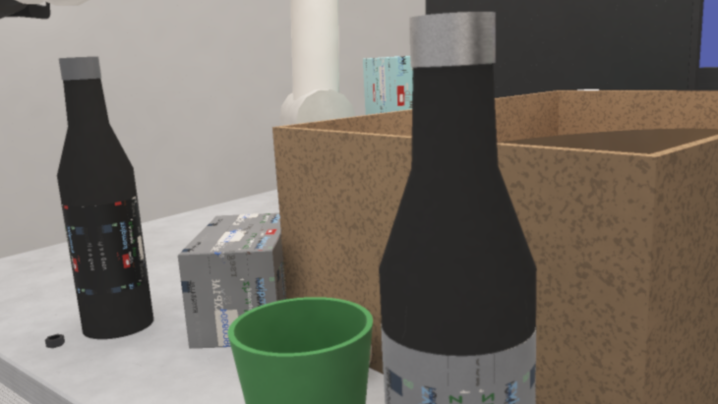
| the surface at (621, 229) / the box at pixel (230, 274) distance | 30 cm |
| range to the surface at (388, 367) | 24 cm |
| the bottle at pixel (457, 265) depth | 22 cm |
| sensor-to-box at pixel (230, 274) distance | 49 cm |
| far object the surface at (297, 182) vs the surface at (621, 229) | the surface at (297, 182) |
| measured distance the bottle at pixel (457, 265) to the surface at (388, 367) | 5 cm |
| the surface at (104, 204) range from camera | 51 cm |
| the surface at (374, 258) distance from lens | 43 cm |
